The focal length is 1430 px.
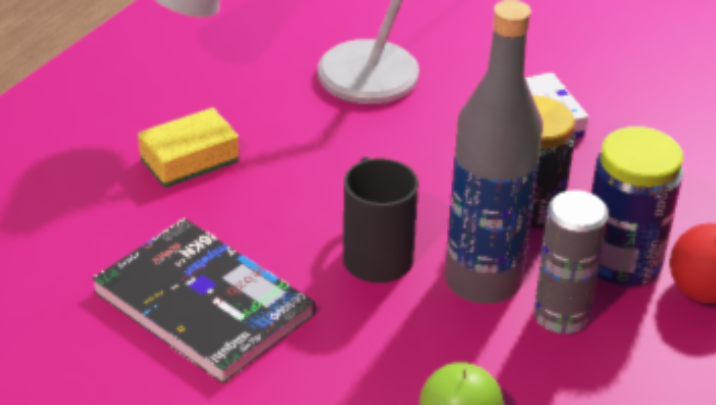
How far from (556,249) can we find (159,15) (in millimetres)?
670

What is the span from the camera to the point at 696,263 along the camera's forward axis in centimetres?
131.7

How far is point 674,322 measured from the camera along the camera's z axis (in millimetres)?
1338

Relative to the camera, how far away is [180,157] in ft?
4.787

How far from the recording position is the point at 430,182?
4.890ft

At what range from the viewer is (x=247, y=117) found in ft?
5.150

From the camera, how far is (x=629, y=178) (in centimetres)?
129.0

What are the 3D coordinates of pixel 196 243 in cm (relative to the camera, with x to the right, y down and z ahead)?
(-15.5, 3.9, 138.3)

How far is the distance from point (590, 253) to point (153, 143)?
0.477 meters

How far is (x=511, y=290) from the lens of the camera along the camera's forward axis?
1.352 meters

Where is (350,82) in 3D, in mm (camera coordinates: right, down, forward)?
(-8, -133, 1593)

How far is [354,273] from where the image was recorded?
137.5cm

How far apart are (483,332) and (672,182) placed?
22.2 cm

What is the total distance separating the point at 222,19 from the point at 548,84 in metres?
0.404

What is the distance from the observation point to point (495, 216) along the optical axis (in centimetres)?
128.3

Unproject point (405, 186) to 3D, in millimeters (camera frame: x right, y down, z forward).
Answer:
(46, -15, 1366)
